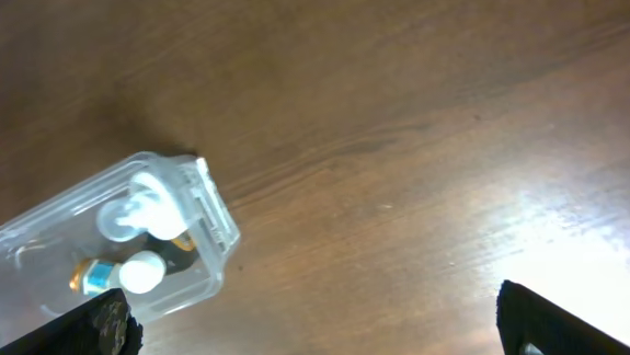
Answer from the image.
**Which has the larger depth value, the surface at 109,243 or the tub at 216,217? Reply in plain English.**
When the surface at 109,243 and the tub at 216,217 are compared by camera distance, the farther is the surface at 109,243.

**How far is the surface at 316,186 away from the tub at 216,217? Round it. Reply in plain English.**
Measured in 3D, the distance from the surface at 316,186 to the tub at 216,217 is 10 centimeters.

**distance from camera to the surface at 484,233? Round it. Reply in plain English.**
The camera is separated from the surface at 484,233 by 36 centimeters.

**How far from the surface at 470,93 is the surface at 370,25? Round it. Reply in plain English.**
The distance from the surface at 370,25 to the surface at 470,93 is 11 centimeters.

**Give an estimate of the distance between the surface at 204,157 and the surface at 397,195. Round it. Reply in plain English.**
Straight-line distance, the surface at 204,157 to the surface at 397,195: 21 centimeters.

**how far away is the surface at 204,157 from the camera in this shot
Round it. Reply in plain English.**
The camera is separated from the surface at 204,157 by 38 centimeters.

